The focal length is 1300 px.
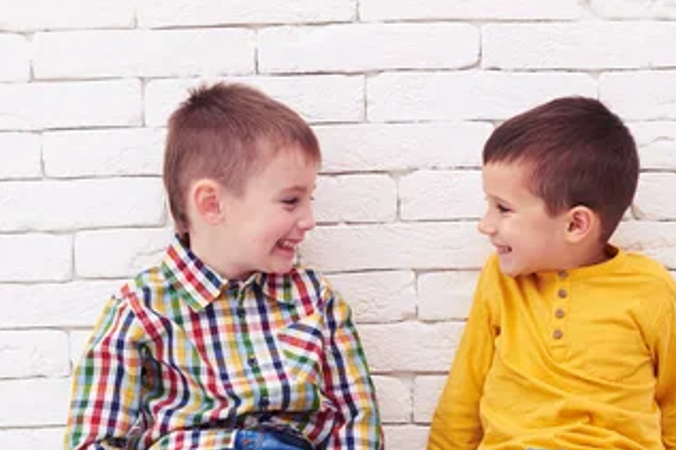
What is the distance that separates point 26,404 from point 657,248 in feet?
3.86

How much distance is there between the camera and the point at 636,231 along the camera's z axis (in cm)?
232

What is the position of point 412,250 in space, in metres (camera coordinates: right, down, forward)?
(0.14, 0.05, 2.35)

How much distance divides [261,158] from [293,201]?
0.31ft

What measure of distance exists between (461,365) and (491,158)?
38 cm

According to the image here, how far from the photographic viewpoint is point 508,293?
2.25 m

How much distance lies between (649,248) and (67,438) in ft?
3.50

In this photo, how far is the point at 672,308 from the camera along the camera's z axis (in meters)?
2.18

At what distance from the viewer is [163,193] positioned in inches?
92.8

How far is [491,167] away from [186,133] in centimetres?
52

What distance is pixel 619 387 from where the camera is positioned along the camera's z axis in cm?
215

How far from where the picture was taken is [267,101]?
2199 mm

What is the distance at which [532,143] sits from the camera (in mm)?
2136

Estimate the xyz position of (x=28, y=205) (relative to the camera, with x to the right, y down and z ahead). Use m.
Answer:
(-0.56, -0.03, 2.36)

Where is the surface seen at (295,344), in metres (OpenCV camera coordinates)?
(-0.07, 0.20, 2.22)

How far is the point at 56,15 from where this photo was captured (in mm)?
2348

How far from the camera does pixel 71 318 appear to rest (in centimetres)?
237

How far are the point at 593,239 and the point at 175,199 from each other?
0.71 meters
